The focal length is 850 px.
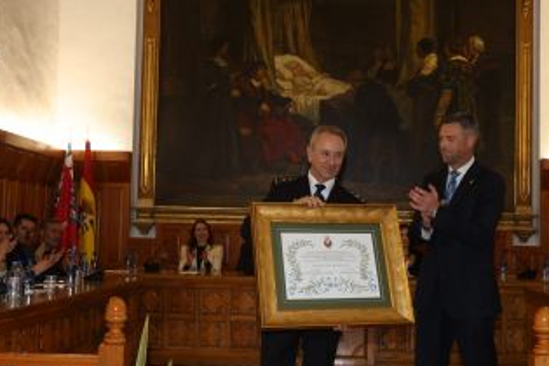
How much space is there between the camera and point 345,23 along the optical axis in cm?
957

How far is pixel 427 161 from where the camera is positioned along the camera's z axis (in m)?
9.37

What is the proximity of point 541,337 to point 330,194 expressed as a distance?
52.8 inches

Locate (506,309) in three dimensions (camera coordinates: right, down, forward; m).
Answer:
(2.31, 1.26, 8.34)

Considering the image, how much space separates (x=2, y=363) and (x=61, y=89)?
7114mm

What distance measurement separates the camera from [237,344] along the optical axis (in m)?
8.35

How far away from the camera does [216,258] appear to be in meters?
8.85

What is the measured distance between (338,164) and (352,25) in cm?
605

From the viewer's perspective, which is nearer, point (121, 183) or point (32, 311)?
point (32, 311)

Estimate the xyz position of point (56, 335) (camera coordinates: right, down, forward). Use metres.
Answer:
(-1.42, 1.00, 5.61)

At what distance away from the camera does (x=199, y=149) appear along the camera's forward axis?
31.3 ft

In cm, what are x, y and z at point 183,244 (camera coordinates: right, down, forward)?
(-97, 67, 920)

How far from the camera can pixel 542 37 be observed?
9499 millimetres

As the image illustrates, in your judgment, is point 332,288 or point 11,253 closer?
point 332,288

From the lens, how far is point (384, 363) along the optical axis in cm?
816

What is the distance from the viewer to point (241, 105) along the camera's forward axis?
956 centimetres

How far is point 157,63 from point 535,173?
443cm

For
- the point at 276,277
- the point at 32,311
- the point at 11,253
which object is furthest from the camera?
the point at 11,253

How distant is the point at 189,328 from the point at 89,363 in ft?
18.1

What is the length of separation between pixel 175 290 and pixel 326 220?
16.3 feet

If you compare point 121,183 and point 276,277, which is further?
point 121,183

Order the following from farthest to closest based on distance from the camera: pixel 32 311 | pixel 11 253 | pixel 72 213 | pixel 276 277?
1. pixel 72 213
2. pixel 11 253
3. pixel 32 311
4. pixel 276 277

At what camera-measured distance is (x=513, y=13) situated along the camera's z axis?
946cm
